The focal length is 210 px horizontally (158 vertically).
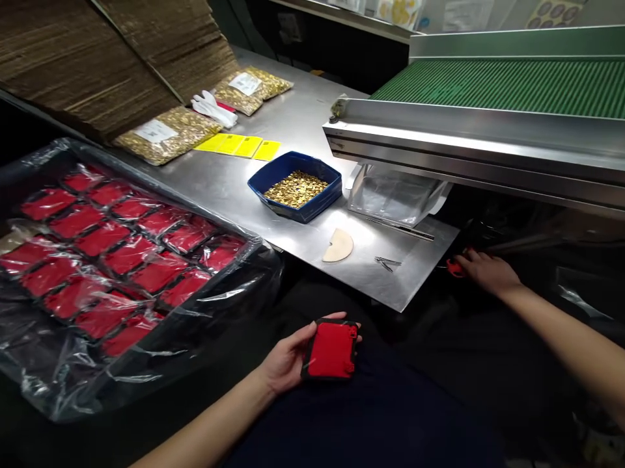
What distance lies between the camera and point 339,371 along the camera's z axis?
0.302 metres

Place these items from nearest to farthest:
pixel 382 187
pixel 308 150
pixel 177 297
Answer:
pixel 177 297
pixel 382 187
pixel 308 150

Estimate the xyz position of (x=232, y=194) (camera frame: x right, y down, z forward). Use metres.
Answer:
(-0.189, -0.128, 0.550)

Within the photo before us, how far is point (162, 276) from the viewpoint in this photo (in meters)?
0.453

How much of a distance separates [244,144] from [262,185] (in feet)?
0.715

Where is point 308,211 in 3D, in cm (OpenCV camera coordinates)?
(-0.6, -6.2, 44.4)

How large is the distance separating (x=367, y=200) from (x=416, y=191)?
0.414ft

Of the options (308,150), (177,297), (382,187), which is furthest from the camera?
(308,150)

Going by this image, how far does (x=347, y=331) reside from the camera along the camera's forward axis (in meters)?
0.332

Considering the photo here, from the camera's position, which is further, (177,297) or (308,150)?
(308,150)

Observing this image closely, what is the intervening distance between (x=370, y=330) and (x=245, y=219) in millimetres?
427

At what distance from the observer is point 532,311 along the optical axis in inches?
11.03

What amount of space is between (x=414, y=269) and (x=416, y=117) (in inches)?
14.34

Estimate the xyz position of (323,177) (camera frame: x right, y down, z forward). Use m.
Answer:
(0.030, -0.183, 0.503)

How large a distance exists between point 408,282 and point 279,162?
0.446 m

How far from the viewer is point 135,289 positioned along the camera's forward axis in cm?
46.5

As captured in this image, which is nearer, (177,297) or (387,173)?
(177,297)

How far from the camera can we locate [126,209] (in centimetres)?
52.3

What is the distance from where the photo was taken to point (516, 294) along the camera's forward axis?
323 mm

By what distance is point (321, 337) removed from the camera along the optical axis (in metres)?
0.327

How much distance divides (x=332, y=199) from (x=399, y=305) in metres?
0.337

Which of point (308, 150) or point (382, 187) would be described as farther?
point (308, 150)

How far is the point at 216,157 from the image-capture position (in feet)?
1.981
